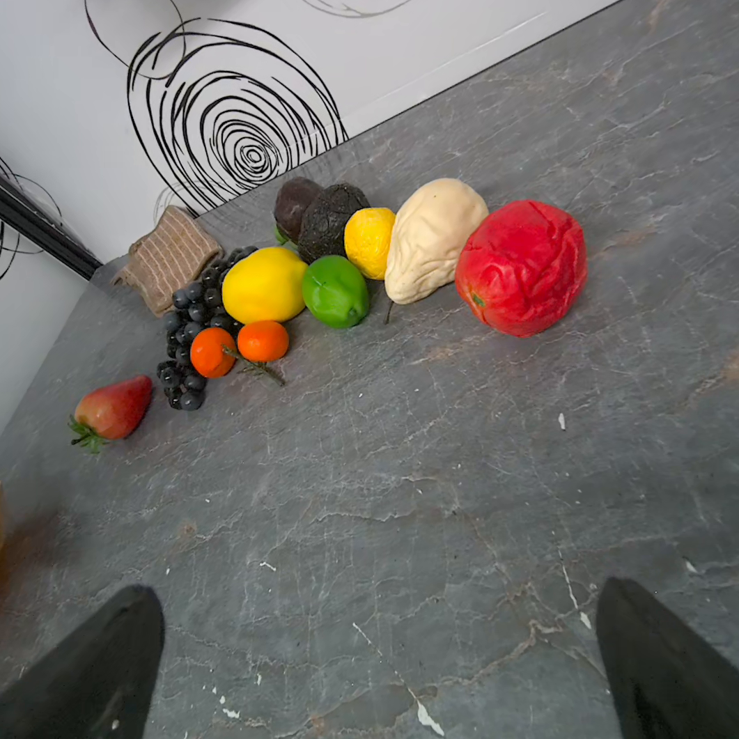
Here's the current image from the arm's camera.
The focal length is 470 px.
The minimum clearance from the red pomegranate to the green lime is 10.5 centimeters.
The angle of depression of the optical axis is 44°.
